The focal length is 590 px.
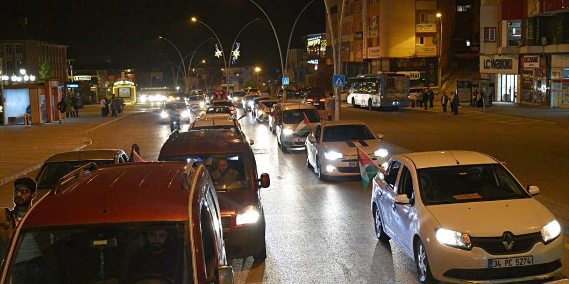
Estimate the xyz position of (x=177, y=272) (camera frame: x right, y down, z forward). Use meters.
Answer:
(-0.70, 0.85, 3.83)

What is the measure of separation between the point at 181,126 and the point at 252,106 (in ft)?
41.2

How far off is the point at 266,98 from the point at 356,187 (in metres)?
32.1

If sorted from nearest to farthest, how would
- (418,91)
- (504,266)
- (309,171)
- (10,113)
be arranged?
(504,266)
(309,171)
(10,113)
(418,91)

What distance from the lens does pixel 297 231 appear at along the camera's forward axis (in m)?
10.0

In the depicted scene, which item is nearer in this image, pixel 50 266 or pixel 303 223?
pixel 50 266

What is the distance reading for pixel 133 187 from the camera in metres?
4.16

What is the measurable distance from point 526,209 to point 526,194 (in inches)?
25.5

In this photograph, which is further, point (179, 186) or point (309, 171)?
point (309, 171)

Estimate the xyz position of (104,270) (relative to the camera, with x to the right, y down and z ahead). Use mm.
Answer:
(-1180, 848, 3859)

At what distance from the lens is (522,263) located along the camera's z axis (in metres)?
6.51

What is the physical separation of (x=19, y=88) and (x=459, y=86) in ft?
116

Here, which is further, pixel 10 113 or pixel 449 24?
pixel 449 24

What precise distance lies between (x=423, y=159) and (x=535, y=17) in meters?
41.2

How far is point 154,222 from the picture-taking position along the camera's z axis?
3.78m

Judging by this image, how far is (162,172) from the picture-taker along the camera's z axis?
15.3 feet

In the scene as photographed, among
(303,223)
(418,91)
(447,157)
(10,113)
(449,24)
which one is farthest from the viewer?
(449,24)

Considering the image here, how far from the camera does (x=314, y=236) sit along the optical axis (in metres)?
9.64

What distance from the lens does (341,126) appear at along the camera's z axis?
17.2 m

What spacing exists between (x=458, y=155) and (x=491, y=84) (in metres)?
43.1

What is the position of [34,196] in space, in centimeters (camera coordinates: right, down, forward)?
(-296, 64, 695)

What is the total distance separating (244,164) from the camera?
28.8ft

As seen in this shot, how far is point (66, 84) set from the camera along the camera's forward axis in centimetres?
6738
